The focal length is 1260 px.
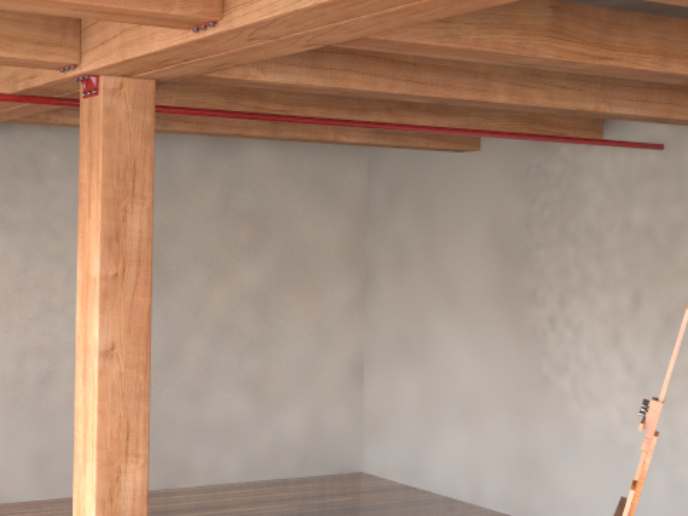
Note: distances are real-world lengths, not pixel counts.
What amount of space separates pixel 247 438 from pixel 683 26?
272 inches

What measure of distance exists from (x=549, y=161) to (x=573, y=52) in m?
4.73

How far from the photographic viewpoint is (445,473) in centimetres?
1163

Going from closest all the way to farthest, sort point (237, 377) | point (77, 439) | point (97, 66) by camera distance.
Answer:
point (97, 66)
point (77, 439)
point (237, 377)

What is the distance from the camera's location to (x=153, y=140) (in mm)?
6283

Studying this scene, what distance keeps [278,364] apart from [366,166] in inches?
86.2

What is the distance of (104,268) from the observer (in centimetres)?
615

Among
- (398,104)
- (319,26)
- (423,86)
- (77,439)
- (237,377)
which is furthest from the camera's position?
(237,377)

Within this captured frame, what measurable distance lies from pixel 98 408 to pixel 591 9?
3.02m

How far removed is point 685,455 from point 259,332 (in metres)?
4.30

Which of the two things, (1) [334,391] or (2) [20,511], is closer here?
(2) [20,511]

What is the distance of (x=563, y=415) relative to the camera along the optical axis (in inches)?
408

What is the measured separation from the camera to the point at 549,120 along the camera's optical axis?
31.9 feet

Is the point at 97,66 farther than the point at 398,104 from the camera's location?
No

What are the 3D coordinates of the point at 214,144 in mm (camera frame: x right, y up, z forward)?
(-1213, 1059, 11734)

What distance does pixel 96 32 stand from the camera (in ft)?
19.4

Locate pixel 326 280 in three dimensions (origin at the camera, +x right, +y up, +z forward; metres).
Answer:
(-0.17, -0.22, 12.46)

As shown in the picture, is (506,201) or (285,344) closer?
(506,201)

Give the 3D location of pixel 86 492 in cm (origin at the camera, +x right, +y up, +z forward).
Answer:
(-129, -117, 623)

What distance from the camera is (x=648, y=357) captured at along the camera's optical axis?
962 centimetres

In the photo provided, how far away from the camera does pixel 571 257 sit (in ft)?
33.8

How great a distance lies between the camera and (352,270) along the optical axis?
12.6 m

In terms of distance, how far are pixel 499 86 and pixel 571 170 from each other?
2.95 metres
